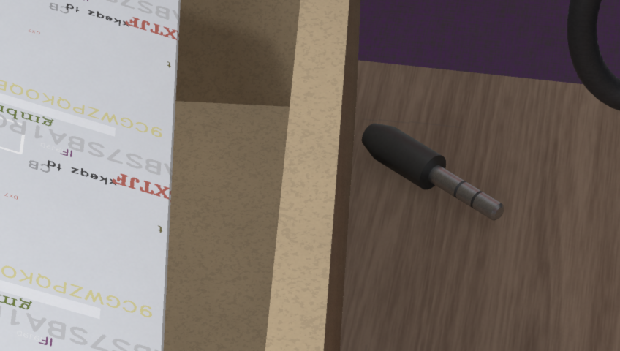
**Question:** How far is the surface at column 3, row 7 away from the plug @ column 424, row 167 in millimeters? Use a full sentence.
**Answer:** Taking depth into account, the surface at column 3, row 7 and the plug @ column 424, row 167 are 212 millimetres apart.

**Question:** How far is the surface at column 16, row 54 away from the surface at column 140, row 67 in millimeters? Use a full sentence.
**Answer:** Taking depth into account, the surface at column 16, row 54 and the surface at column 140, row 67 are 36 millimetres apart.

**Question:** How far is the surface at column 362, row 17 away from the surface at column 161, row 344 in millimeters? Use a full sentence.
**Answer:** Taking depth into account, the surface at column 362, row 17 and the surface at column 161, row 344 are 1876 millimetres apart.

